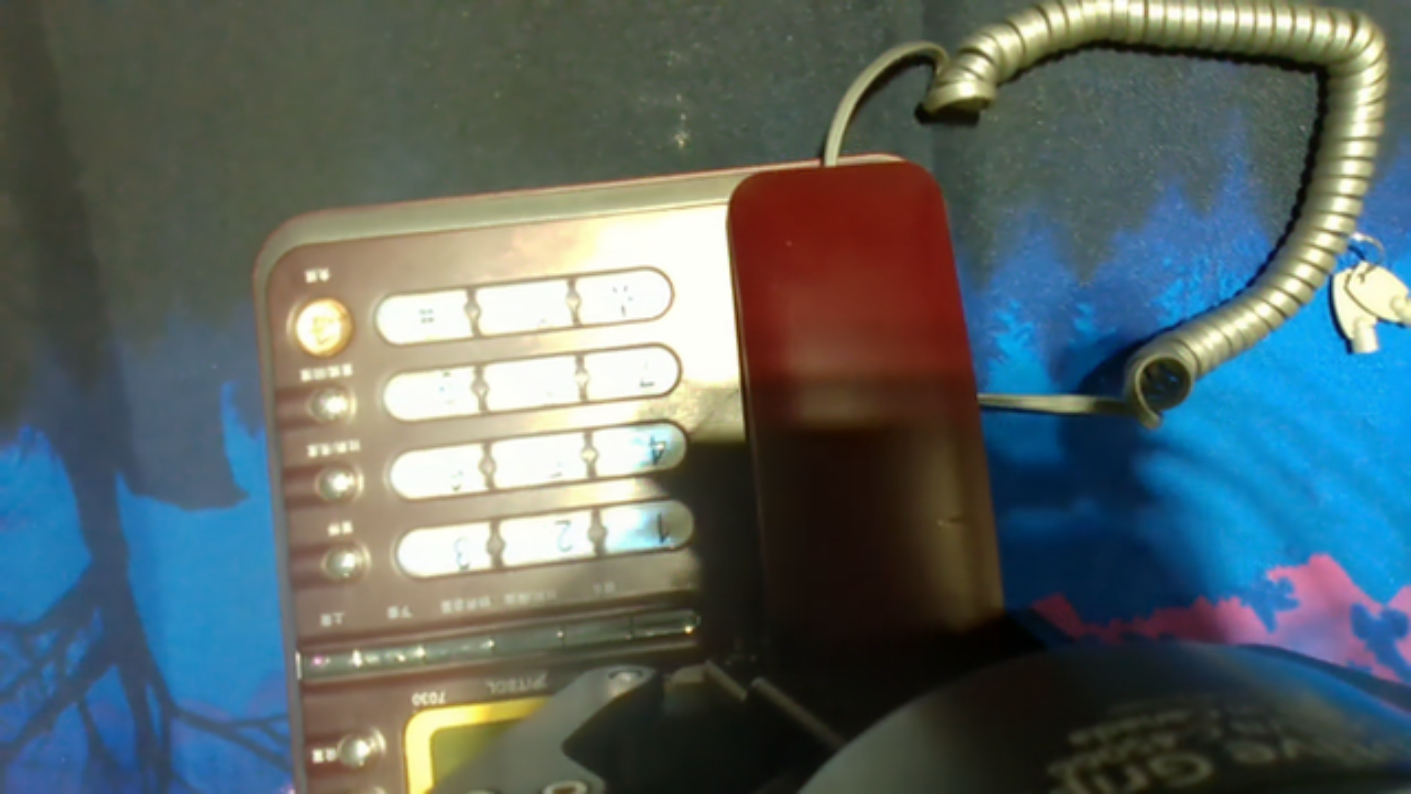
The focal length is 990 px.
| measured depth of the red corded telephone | 23.6cm |
